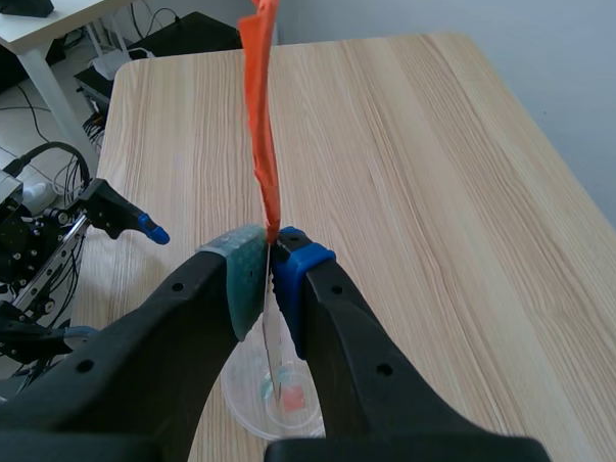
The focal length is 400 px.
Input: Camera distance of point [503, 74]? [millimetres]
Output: 806 mm.
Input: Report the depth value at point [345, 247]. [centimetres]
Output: 44.5 cm.
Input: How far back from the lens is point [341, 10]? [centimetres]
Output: 103.9 cm.
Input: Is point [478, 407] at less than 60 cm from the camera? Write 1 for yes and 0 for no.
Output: 1
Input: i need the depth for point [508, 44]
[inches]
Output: 30.1 in.
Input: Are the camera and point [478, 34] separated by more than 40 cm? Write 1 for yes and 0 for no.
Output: 1
